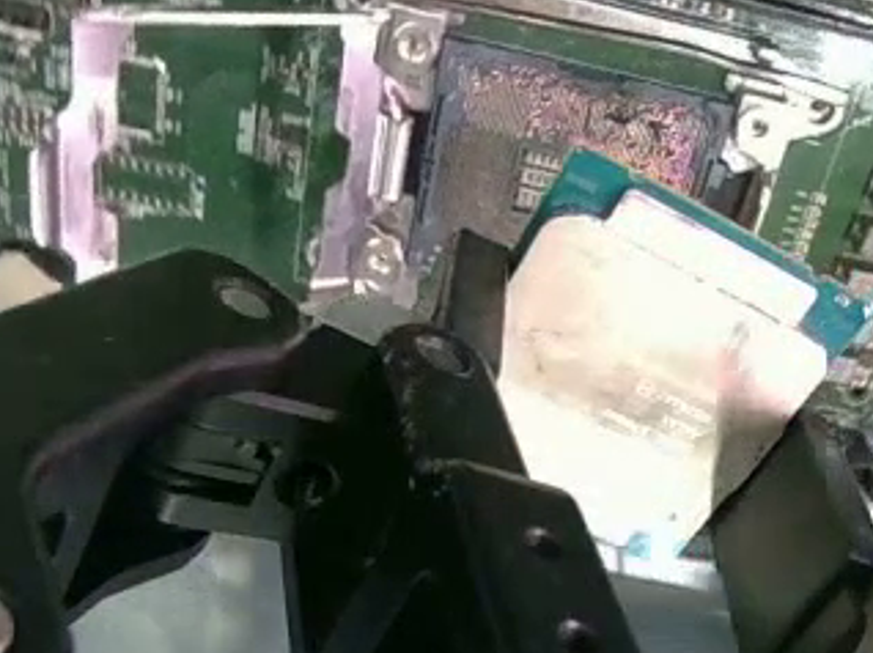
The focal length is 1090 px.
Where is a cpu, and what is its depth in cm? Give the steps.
Pixel: (652, 377)
Endpoints: (506, 286), (774, 444)
Span in pixels = √((774 - 506)² + (444 - 286)²) = 311 px
Real span ≈ 4.5 cm
Distance = focal length × real span / span in pixels = 1090 × 4.5 / 311 = 15.8 cm
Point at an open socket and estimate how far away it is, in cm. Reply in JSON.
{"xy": [577, 124], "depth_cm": 22.1}
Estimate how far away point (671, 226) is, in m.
0.142
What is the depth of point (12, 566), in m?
0.067
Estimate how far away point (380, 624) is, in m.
0.098
